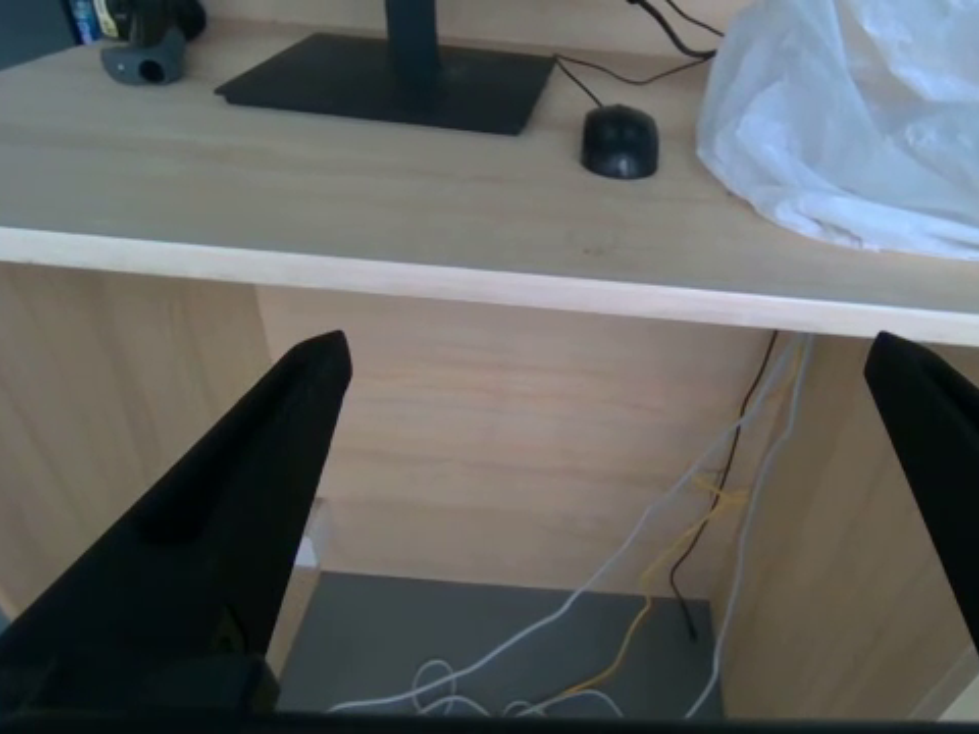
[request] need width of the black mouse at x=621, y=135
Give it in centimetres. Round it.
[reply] About 5 centimetres
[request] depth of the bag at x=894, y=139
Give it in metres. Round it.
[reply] About 0.33 metres
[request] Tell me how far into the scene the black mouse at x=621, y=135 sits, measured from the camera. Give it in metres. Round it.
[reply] About 0.40 metres
